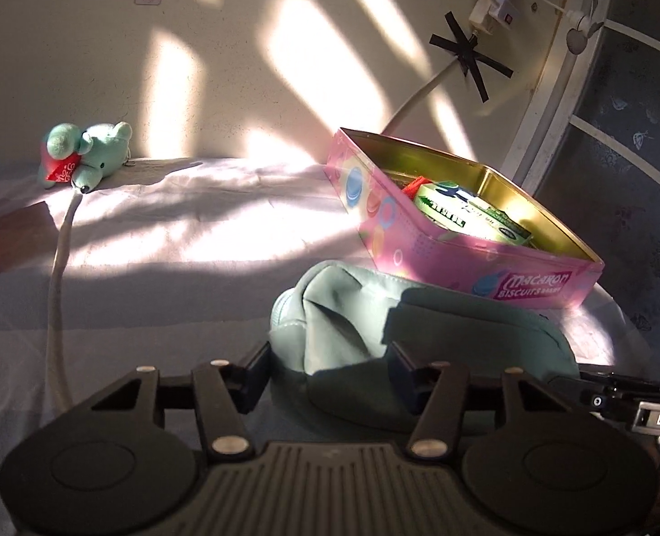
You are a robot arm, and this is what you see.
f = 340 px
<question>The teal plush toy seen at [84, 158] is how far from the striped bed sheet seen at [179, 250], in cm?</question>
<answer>16.2</answer>
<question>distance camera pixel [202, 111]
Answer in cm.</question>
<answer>39.0</answer>
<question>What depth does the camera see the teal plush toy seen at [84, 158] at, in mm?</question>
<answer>261</answer>
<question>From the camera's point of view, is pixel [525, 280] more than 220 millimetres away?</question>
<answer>Yes</answer>
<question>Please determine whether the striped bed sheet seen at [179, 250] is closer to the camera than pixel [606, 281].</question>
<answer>Yes</answer>
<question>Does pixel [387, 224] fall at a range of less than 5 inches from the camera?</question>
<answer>No</answer>
